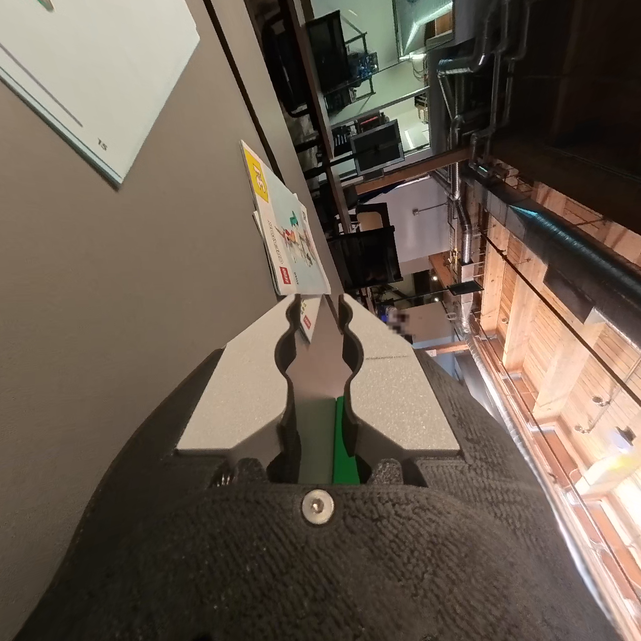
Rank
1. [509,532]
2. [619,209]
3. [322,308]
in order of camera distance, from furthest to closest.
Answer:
1. [619,209]
2. [322,308]
3. [509,532]

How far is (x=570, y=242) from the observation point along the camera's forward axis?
2605mm

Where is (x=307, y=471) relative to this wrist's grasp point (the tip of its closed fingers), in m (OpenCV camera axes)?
(-0.009, 0.127, 0.049)

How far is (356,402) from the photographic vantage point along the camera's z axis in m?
0.07

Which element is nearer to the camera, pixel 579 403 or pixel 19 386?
pixel 19 386

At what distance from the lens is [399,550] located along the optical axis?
4.5 centimetres

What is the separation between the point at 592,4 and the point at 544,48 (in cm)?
68.1

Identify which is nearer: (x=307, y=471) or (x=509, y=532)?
(x=509, y=532)

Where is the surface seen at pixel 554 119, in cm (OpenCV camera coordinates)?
(270.1, -232.4, 310.6)

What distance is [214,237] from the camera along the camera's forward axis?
0.494 ft

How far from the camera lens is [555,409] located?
469.8 centimetres

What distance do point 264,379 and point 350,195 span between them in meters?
5.10

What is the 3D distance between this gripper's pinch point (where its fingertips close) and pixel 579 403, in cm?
574.7

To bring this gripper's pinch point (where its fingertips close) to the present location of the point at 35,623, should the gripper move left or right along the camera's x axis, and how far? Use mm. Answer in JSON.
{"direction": "left", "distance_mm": 43}

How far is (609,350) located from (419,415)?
4.87 meters

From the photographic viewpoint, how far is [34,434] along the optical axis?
62mm

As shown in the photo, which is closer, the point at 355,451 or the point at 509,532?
the point at 509,532

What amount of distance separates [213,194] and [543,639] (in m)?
0.20

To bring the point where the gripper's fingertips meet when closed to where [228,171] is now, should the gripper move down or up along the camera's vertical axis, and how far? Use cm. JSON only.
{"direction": "up", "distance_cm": 8.8}

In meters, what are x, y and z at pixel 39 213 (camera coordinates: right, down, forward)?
(-0.075, -0.029, 0.072)

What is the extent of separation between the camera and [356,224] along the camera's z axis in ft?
8.41

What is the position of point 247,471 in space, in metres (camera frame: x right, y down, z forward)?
(-0.016, 0.033, 0.059)

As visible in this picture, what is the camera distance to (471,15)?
3.29m

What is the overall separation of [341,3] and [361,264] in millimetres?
4930

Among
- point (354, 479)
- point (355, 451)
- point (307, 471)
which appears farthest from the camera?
point (354, 479)

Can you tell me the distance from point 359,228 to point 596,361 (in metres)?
3.72

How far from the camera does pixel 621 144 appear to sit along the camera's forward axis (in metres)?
2.69
